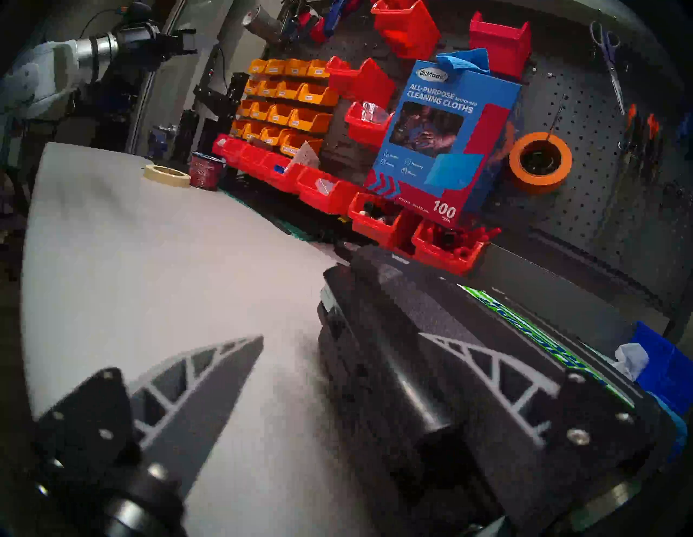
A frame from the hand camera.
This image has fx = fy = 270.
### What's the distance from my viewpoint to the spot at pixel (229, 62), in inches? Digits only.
48.0

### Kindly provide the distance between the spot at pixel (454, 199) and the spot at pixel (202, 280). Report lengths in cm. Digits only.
36.6

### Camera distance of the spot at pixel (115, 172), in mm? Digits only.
528

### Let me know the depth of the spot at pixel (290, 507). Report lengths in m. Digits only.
0.116

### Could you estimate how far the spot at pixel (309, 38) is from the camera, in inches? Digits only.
30.6

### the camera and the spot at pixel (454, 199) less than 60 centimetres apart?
Yes.

